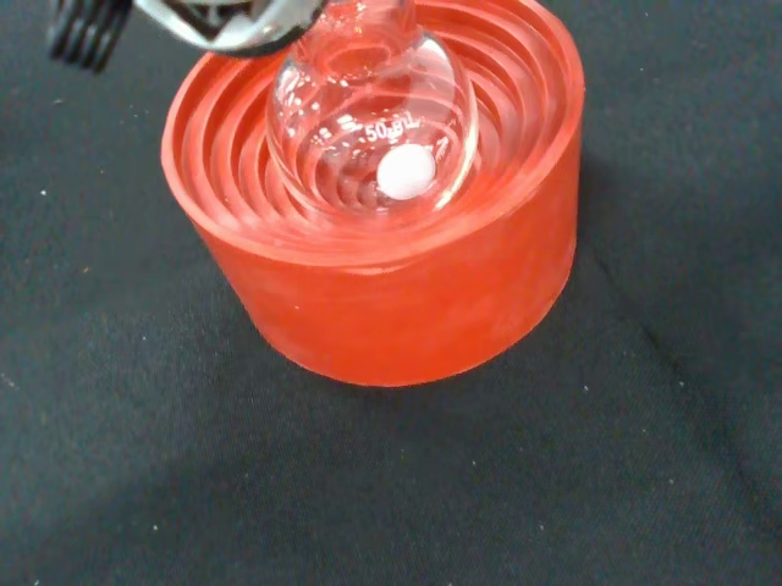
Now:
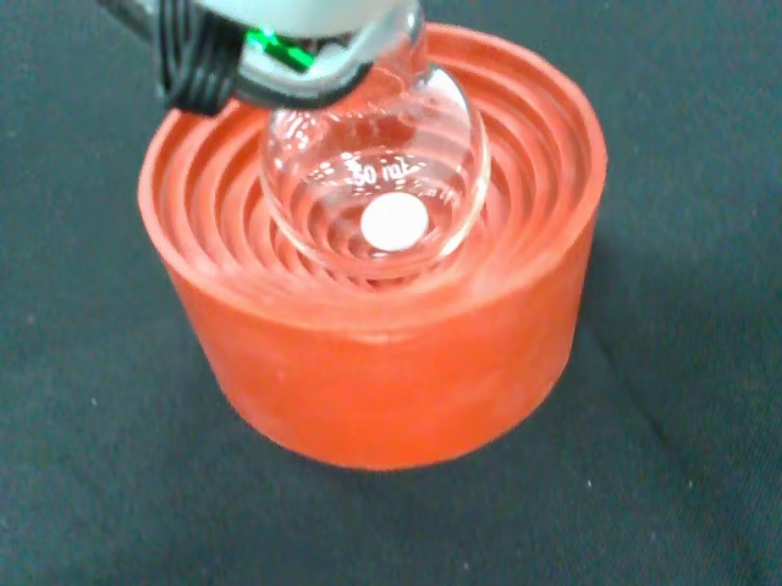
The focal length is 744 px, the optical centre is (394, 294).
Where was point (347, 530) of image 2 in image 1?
[368, 438]
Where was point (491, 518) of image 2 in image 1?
[495, 422]
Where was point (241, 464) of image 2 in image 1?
[274, 387]
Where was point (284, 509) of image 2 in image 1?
[313, 423]
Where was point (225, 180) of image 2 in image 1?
[239, 132]
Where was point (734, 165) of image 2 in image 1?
[739, 77]
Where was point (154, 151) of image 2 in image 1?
[173, 115]
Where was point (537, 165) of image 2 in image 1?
[524, 96]
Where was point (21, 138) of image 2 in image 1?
[64, 104]
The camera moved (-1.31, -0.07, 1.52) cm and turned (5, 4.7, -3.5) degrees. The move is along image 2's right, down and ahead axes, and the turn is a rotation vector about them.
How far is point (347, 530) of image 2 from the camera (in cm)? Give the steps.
Match in image 1: (368, 438)
Lens distortion: small
With the camera's turn undone = (368, 438) rotated by (-5, -4.7, 3.5) degrees = (294, 504)
Disparity in x = 294 − 347 = -53 px
Pixels from centre = 294 − 394 = -100 px
Depth = (focal length × move right − pixels from centre × move ahead) ÷ disparity = (744 × (-1.31) − (-100) × 1.52) ÷ (-53) = (-974.64 − (-152)) ÷ (-53) = -822.64 ÷ (-53) = 15.5 cm
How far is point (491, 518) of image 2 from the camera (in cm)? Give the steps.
Match in image 1: (495, 422)
Lens distortion: small
With the camera's turn undone = (495, 422) rotated by (-5, -4.7, 3.5) degrees = (425, 493)
Disparity in x = 425 − 491 = -66 px
Pixels from centre = 425 − 394 = 31 px
Depth = (focal length × move right − pixels from centre × move ahead) ÷ disparity = (744 × (-1.31) − 31 × 1.52) ÷ (-66) = (-974.64 − 47.12) ÷ (-66) = -1021.76 ÷ (-66) = 15.5 cm
